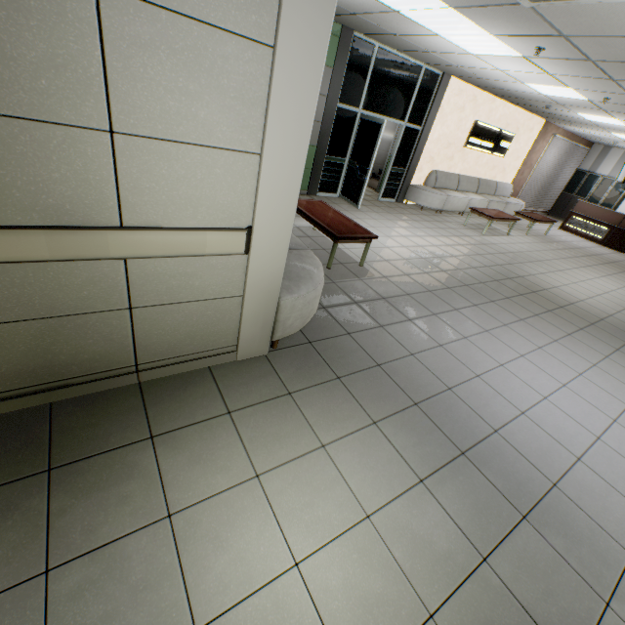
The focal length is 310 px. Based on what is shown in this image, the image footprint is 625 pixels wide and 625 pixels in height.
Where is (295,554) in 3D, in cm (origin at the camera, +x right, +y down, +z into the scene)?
(-9, 126, 163)

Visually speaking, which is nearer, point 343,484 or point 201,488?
point 201,488

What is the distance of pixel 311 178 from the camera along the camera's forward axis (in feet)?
25.3

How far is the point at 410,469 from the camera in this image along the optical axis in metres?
2.20

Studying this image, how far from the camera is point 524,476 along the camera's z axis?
2371mm

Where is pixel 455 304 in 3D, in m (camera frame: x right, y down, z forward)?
(2.11, -0.12, 4.61)

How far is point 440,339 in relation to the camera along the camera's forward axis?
3709mm

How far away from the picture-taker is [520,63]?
5.44 metres

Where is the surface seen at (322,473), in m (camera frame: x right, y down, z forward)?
(0.07, 1.04, 2.03)

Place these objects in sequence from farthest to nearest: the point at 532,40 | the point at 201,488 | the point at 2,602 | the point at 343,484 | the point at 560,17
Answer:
the point at 532,40 > the point at 560,17 > the point at 343,484 > the point at 201,488 > the point at 2,602

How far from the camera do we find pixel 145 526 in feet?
5.20

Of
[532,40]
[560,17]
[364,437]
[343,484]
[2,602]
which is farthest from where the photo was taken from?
[532,40]

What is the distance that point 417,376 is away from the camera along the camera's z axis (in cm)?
305

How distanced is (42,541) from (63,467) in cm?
36

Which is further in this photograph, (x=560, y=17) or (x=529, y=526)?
(x=560, y=17)

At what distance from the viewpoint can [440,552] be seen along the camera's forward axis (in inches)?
71.0

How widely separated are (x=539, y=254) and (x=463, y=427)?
793 cm

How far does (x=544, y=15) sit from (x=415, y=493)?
5.06m

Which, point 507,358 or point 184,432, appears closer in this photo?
point 184,432

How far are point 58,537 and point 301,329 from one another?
7.40 ft

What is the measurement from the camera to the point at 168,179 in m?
1.64

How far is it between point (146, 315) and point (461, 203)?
1043 centimetres

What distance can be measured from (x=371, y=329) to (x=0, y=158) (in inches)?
122
